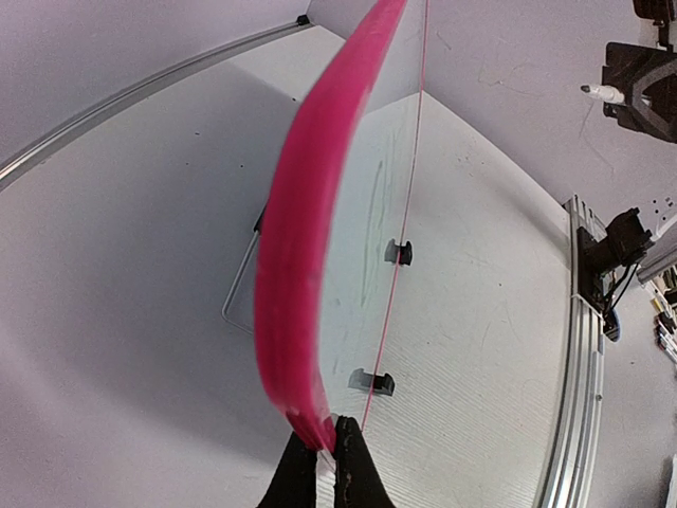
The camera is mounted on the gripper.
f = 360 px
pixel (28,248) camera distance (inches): 10.1
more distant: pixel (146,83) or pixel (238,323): pixel (146,83)
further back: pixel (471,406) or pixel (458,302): pixel (458,302)
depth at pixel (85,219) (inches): 11.6
